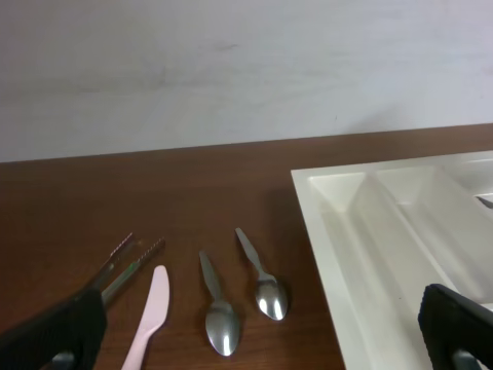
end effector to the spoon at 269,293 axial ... 15.4 cm
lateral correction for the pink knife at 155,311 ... Left
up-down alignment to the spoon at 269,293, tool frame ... 14.5 cm down
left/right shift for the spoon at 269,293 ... 0.4 cm to the right
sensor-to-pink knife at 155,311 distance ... 30.2 cm
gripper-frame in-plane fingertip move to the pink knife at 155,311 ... 9.9 cm to the left, 16.4 cm down
